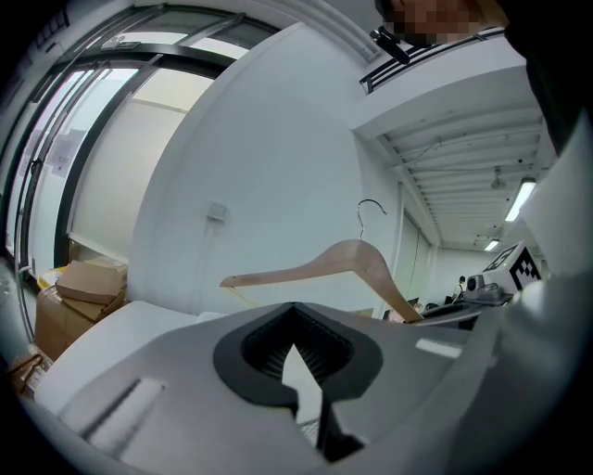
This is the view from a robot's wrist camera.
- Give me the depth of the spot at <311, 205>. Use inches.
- 36.7 inches
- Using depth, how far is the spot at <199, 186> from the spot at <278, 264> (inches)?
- 24.1 inches
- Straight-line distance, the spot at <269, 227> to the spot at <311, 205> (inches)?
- 13.3 inches
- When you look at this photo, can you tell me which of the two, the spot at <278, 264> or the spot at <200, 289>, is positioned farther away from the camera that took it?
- The spot at <278, 264>
